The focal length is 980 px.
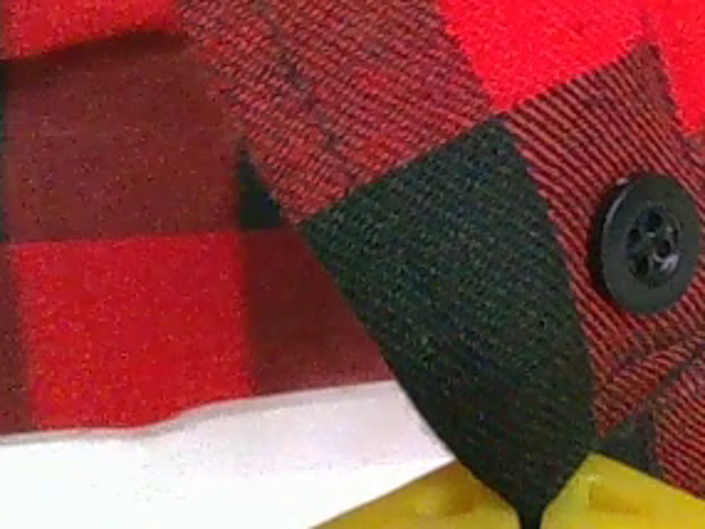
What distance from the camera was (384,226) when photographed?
0.073 m

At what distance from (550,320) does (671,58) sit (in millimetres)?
28

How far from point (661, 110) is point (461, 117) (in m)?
0.020

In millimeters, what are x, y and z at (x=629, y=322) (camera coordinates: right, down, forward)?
(23, 5, 80)

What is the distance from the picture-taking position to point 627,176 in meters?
0.078

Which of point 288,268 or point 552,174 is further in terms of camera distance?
point 288,268

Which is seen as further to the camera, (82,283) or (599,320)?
(82,283)

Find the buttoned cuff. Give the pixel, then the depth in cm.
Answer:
(542,169), 7.5 cm

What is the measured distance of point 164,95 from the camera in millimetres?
177

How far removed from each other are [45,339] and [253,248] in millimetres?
39

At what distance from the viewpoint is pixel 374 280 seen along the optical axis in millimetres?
74

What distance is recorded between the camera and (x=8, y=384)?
0.616ft

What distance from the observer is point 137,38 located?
177 mm

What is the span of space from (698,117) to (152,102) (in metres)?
0.113

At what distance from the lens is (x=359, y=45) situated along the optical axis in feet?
0.236

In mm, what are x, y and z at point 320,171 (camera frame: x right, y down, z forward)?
(-2, -7, 72)

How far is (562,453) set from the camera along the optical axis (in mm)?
79
